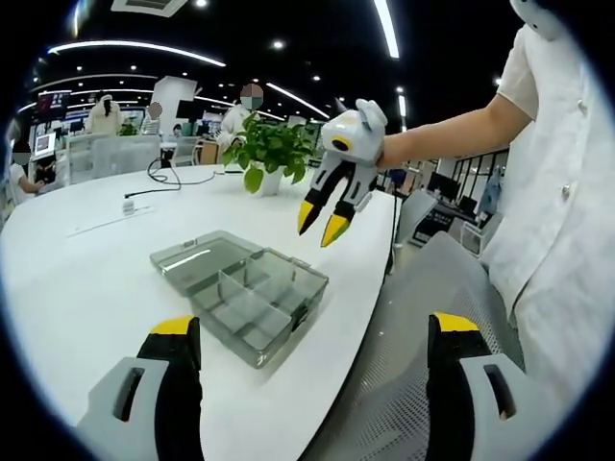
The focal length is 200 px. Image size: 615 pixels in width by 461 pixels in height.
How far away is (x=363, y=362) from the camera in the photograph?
0.21 metres

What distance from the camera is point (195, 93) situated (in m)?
4.28

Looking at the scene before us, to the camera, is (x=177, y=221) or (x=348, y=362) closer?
(x=348, y=362)

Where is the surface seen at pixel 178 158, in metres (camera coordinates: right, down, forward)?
(-1.932, -1.020, 2.332)

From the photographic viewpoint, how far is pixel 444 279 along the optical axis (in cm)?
23.2

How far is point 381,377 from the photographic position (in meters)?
0.17

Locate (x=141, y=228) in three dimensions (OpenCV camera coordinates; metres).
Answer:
(-0.393, -0.003, 0.345)

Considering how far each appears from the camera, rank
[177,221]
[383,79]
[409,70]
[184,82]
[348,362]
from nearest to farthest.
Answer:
[348,362]
[177,221]
[409,70]
[383,79]
[184,82]

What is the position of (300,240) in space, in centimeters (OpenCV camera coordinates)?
(-2.8, 2.7, 49.2)

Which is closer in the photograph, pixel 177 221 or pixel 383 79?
pixel 177 221

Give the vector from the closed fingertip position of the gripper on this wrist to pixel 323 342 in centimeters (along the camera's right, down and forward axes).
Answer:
(1.1, 8.7, 11.6)

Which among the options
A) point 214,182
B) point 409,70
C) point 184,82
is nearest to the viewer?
point 214,182

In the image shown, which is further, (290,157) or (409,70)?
(409,70)

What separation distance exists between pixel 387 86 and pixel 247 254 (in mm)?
4875

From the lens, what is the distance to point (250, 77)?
407.4 cm

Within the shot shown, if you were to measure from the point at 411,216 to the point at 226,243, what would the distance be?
1.14m

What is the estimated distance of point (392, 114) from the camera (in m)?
4.66

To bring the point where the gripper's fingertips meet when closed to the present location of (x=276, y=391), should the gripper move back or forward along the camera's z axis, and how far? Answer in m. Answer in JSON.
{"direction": "forward", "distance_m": 0.039}

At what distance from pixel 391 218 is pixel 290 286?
2.476 feet

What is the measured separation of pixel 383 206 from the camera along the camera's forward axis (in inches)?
45.06

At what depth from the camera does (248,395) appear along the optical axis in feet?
0.47

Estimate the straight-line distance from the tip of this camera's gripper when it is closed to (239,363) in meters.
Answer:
0.13

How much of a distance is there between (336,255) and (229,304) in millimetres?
274

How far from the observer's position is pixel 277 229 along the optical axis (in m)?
0.52

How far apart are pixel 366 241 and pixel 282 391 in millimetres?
484

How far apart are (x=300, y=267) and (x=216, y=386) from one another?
209 millimetres

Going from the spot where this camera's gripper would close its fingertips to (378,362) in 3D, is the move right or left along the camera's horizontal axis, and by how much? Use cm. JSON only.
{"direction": "right", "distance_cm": 7.7}
